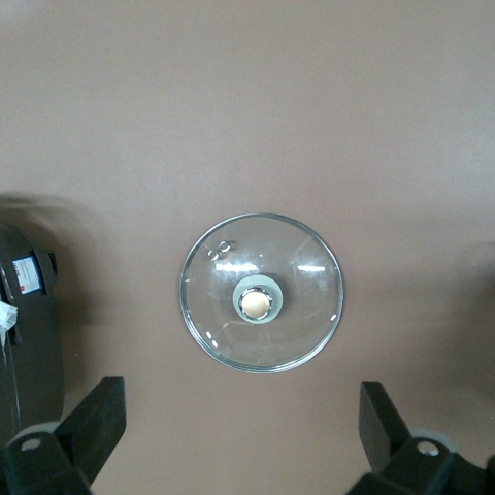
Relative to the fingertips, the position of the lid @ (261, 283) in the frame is higher.
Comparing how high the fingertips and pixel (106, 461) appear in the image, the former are higher.
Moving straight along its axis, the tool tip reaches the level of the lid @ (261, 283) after 15.7 inches.
